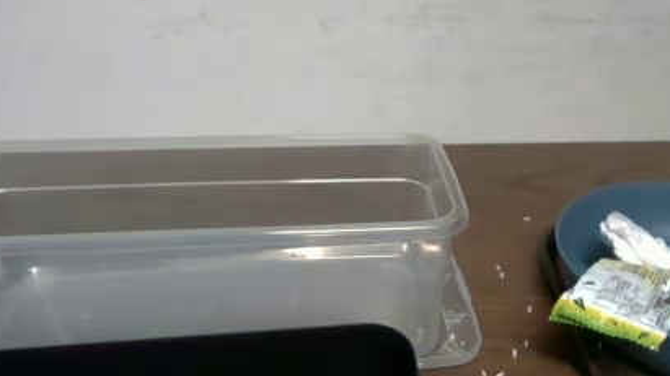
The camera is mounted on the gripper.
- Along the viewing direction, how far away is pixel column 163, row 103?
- Estimated at 24.2 inches.
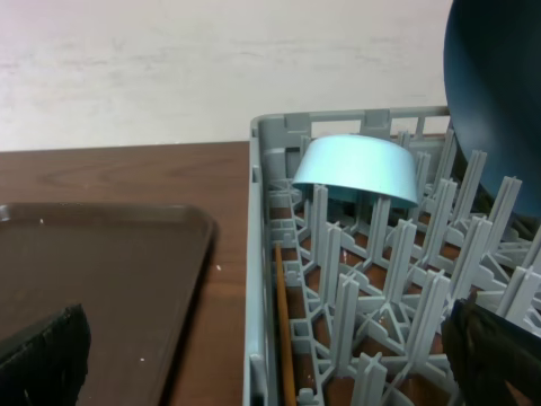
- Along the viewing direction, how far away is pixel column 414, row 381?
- Estimated at 9.8 inches.
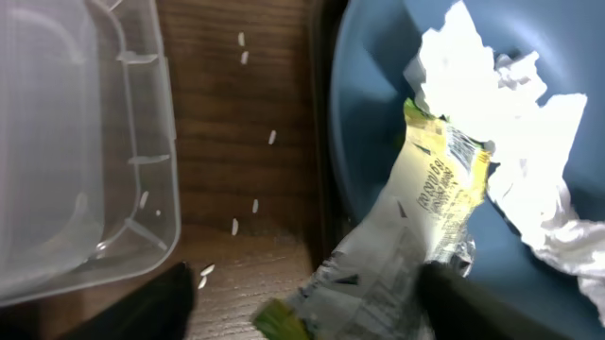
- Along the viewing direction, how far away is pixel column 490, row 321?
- Estimated at 2.4 inches.
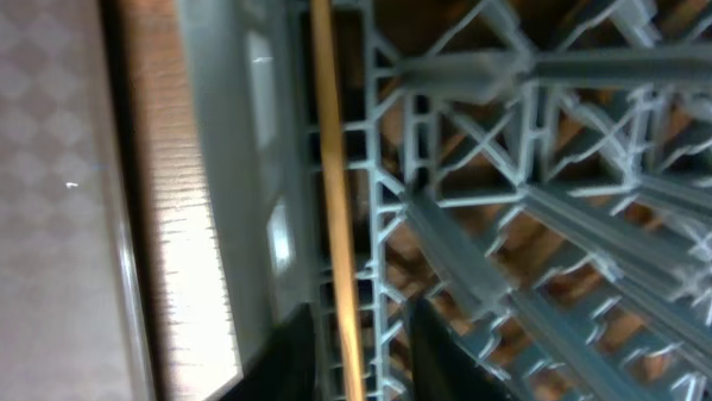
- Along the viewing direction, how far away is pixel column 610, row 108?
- Estimated at 6.2 inches.
